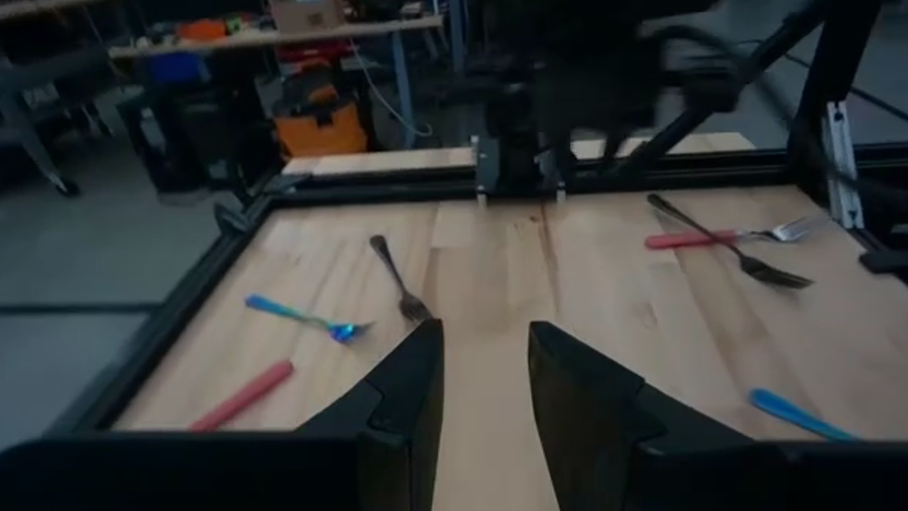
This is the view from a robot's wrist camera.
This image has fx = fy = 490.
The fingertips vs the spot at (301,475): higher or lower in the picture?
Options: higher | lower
higher

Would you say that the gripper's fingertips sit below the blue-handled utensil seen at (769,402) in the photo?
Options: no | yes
no

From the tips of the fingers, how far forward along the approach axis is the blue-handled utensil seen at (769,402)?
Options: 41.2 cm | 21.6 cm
21.6 cm

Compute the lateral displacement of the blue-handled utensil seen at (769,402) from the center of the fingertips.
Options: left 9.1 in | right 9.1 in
right 9.1 in

